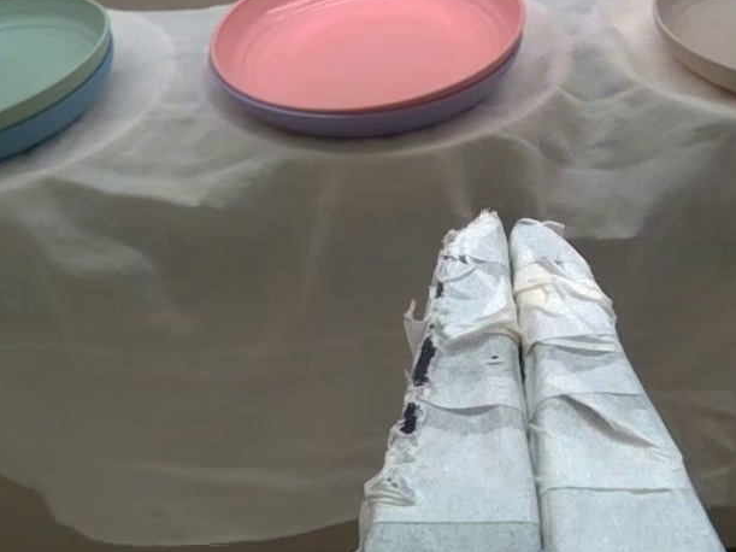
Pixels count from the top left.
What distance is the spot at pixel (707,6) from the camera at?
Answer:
512 millimetres
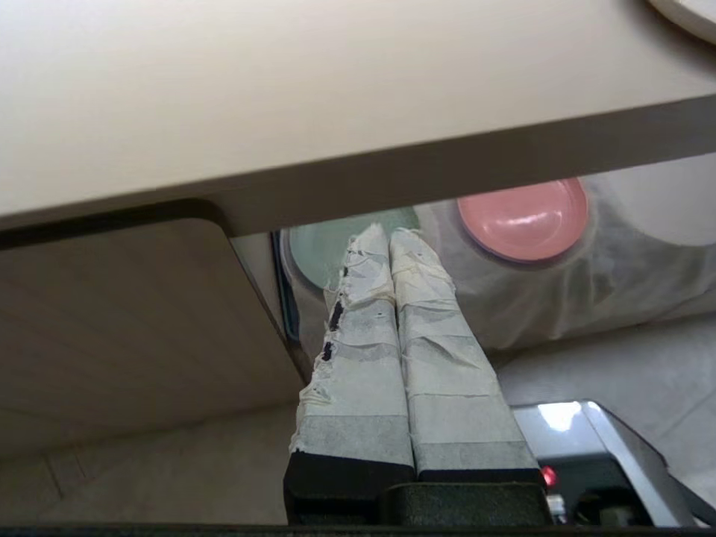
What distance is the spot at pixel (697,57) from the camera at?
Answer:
333 millimetres
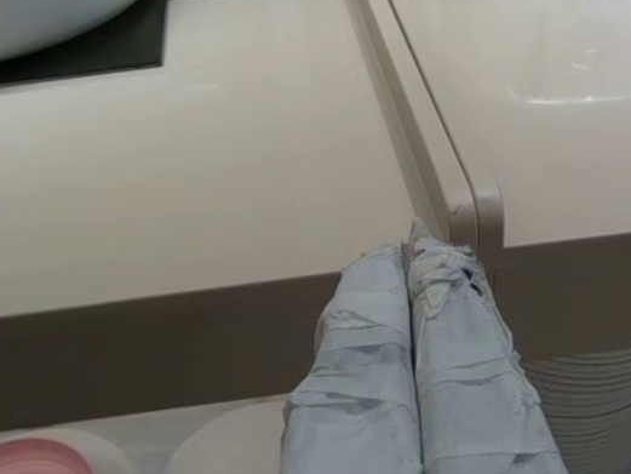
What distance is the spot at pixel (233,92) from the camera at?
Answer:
562 millimetres
